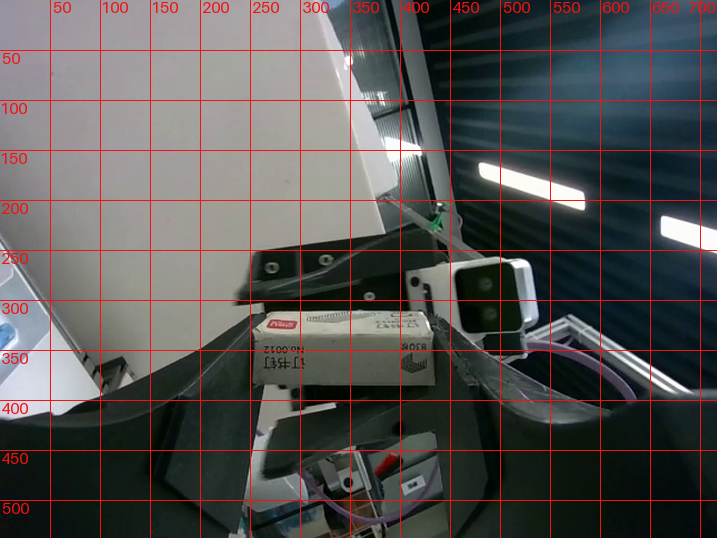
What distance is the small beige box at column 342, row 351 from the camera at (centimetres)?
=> Approximately 12.1 cm.
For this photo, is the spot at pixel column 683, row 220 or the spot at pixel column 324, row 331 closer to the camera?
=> The spot at pixel column 324, row 331.
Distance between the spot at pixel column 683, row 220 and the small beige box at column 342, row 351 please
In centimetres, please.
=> Approximately 299.9 cm.
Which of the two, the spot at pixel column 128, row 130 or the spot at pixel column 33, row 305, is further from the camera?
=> The spot at pixel column 128, row 130.
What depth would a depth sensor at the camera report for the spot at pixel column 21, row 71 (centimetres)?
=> Approximately 62.1 cm.
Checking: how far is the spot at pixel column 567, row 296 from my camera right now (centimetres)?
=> Approximately 384.0 cm.
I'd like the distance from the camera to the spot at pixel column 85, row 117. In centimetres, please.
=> Approximately 66.3 cm.
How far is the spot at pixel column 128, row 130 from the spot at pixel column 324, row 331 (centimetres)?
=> Approximately 70.8 cm.
